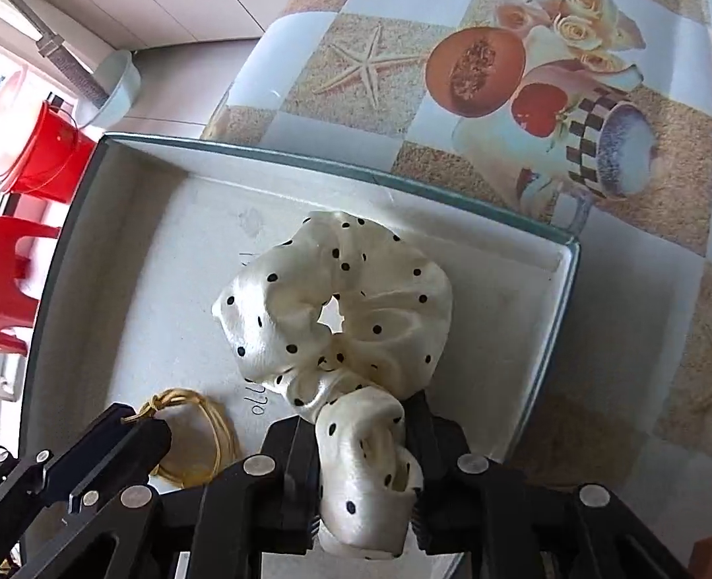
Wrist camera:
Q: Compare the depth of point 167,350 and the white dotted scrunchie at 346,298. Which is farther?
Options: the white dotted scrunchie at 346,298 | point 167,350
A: point 167,350
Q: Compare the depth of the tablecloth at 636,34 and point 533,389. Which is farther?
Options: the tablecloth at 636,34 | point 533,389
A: the tablecloth at 636,34
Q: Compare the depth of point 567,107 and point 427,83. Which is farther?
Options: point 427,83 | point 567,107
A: point 427,83
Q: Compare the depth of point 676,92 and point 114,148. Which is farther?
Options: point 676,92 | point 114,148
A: point 114,148
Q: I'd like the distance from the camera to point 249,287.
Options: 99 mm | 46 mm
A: 99 mm
